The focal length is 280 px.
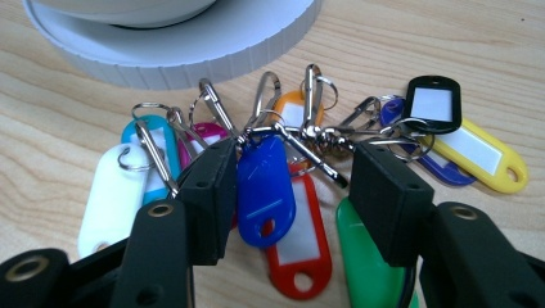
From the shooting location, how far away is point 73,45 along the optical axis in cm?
13.1

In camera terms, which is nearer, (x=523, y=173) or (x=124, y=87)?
(x=523, y=173)

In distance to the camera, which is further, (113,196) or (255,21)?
(255,21)

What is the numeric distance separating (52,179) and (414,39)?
18.8 centimetres

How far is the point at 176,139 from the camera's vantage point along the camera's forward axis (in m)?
0.118

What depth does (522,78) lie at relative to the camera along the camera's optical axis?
0.459 feet

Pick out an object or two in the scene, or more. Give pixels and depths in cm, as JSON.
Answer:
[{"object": "dark blue tag", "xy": [266, 186], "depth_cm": 9.9}]

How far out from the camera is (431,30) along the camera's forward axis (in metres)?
0.155

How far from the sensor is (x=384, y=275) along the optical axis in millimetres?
87

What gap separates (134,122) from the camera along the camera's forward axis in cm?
11.9

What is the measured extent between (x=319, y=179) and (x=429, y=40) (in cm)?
10.5

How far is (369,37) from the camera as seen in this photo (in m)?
0.152

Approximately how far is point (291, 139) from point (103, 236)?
0.079 meters

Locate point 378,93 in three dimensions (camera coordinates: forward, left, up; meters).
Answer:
(0.135, -0.052, 0.030)

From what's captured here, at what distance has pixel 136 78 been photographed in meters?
0.130

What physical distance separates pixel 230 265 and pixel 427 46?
0.483ft

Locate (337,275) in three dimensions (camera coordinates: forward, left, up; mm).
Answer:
(100, -24, -44)

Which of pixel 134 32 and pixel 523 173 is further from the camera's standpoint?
pixel 134 32
